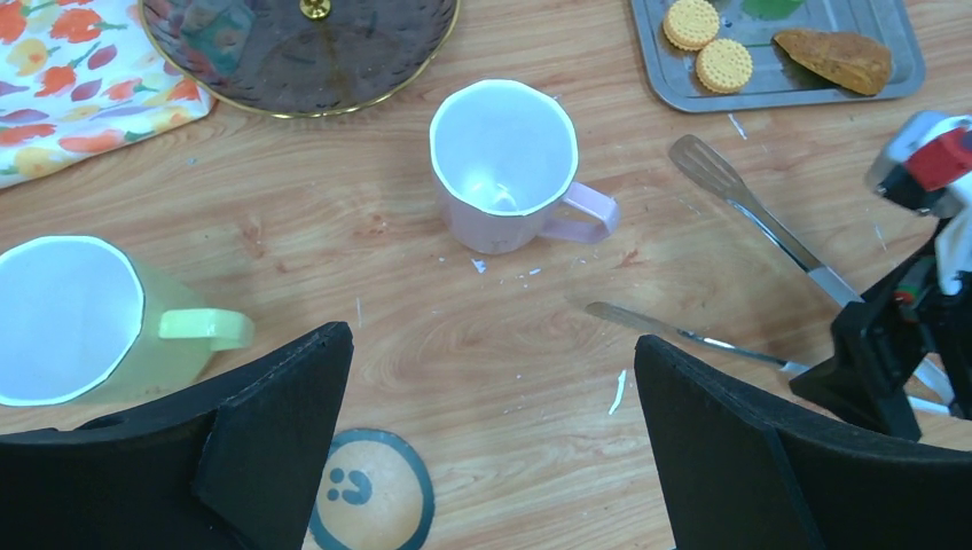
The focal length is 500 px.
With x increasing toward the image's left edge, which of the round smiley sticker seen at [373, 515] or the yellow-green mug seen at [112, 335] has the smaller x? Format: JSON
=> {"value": "the round smiley sticker"}
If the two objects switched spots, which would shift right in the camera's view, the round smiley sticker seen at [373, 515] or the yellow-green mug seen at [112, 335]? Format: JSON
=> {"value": "the yellow-green mug"}
